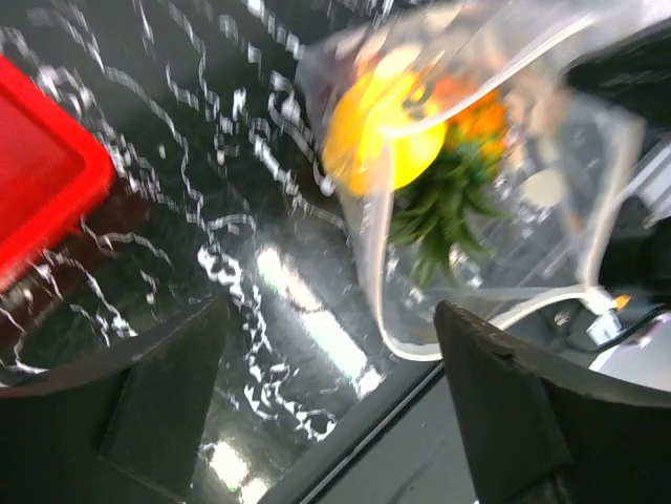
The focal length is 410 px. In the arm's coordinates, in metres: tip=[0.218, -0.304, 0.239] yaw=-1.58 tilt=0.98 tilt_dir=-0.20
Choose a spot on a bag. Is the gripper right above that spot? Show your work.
Bag: at (474, 170)
Spot straight below the gripper: (264, 297)
Gap right in the picture ≈ 0.145 m
Gap up in the picture ≈ 0.100 m
Picture right, in the arm's axes = (cos(yaw), sin(yaw)) = (cos(-1.58), sin(-1.58)) = (-0.009, -1.000)
Picture up, in the arm's axes = (-sin(yaw), cos(yaw)) = (1.000, -0.009)
Move = gap right × picture right + gap up × picture up = 0.145 × (-0.009, -1.000) + 0.100 × (1.000, -0.009) = (0.099, -0.146) m
Goal = tip + move = (0.218, -0.304) + (0.099, -0.146) = (0.317, -0.450) m
Distance to move = √(0.099² + (-0.146)²) = 0.176 m
Lined up (within 0.02 m)? 0.176 ≥ 0.02, so no
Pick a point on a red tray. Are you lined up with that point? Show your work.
Red tray: at (57, 172)
Spot straight below the gripper: (264, 297)
Gap right in the picture ≈ -0.170 m
Gap up in the picture ≈ 0.097 m
Picture right, in the arm's axes = (cos(yaw), sin(yaw)) = (cos(-1.58), sin(-1.58)) = (-0.009, -1.000)
Picture up, in the arm's axes = (-sin(yaw), cos(yaw)) = (1.000, -0.009)
Move = gap right × picture right + gap up × picture up = -0.170 × (-0.009, -1.000) + 0.097 × (1.000, -0.009) = (0.099, 0.169) m
Goal = tip + move = (0.218, -0.304) + (0.099, 0.169) = (0.317, -0.135) m
Distance to move = √(0.099² + 0.169²) = 0.196 m
Lined up (within 0.02 m)? 0.196 ≥ 0.02, so no
